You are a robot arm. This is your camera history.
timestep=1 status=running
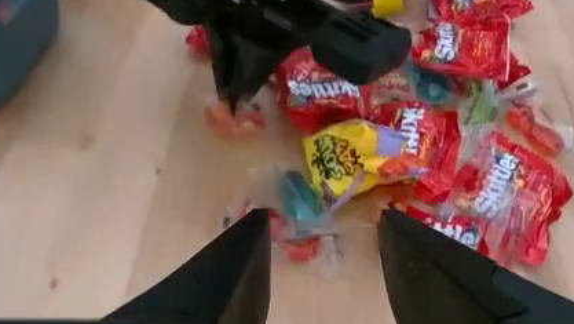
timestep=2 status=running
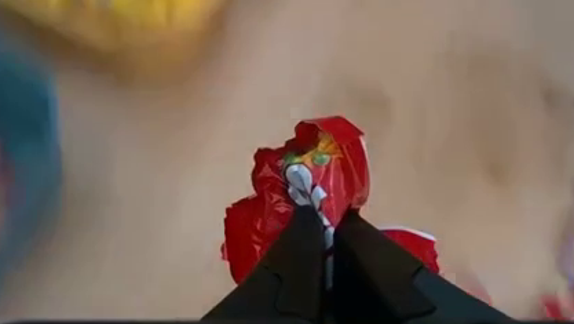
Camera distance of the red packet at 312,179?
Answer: 100mm
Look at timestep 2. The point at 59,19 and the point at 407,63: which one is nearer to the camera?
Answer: the point at 59,19
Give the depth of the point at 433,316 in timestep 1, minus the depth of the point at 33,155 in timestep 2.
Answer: -139mm
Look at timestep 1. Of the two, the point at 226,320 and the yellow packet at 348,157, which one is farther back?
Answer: the yellow packet at 348,157
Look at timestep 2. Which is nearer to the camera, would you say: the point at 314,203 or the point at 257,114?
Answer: the point at 314,203
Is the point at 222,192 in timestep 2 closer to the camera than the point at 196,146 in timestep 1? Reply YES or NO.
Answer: YES
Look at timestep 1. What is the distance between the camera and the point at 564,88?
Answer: 371mm
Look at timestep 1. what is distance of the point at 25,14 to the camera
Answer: 277mm
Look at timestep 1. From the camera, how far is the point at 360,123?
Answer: 286mm
